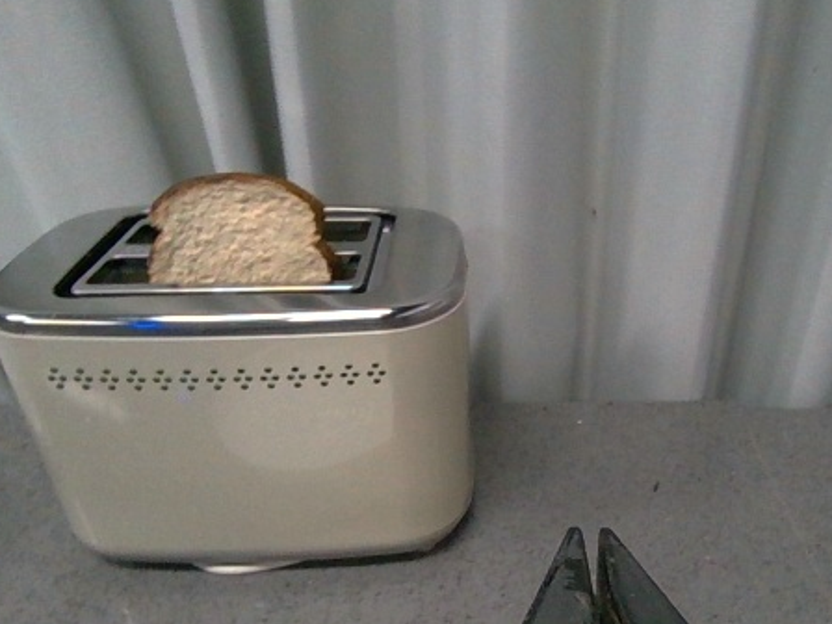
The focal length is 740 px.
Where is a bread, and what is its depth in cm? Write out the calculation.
Location: (234, 229)
Endpoints: (158, 229), (322, 229)
Size in pixels = 322 - 158 = 164 px
True size: about 9.0 cm
Depth = focal length * true size / size in pixels = 740 * 9.0 / 164 = 40.6 cm
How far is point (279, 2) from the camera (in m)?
0.480
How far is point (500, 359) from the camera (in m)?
0.624
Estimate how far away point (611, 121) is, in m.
0.556
